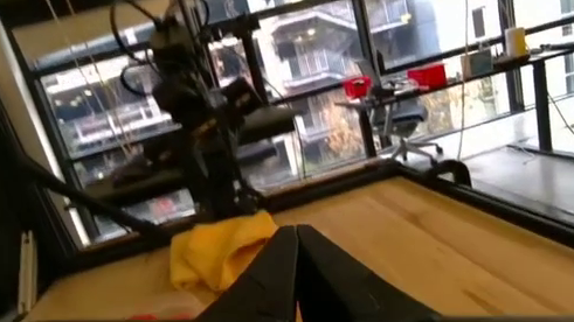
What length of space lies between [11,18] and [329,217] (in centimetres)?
353.9

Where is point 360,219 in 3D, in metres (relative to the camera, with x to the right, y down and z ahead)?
(0.123, 0.100, 0.646)

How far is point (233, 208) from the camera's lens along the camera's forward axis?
29.60 inches

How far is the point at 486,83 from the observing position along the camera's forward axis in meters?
3.64

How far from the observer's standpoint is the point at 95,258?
72.3cm

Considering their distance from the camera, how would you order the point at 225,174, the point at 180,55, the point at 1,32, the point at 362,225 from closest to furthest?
1. the point at 180,55
2. the point at 362,225
3. the point at 225,174
4. the point at 1,32

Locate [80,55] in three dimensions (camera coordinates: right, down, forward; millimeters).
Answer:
(-1804, -922, 3230)

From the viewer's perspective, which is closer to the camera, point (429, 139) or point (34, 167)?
point (34, 167)

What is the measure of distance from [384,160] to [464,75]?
6.571ft

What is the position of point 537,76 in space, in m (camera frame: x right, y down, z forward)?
(1.868, -0.631, 2.979)

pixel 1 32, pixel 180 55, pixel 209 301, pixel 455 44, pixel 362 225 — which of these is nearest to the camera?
pixel 209 301

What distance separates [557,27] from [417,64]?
1.48 metres

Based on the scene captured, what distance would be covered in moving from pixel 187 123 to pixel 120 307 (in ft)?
0.96

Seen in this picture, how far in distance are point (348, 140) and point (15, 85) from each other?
2929 millimetres

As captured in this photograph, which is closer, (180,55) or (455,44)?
(180,55)

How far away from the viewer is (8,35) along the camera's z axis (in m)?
3.05

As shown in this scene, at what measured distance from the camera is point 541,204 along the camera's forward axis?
2359 millimetres

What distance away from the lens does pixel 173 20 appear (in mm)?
557

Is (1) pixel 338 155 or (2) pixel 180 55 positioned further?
(1) pixel 338 155

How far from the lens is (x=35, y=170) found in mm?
670

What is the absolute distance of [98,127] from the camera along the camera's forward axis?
3376 mm

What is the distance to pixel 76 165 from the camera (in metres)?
3.38

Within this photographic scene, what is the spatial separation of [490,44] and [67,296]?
4.25m
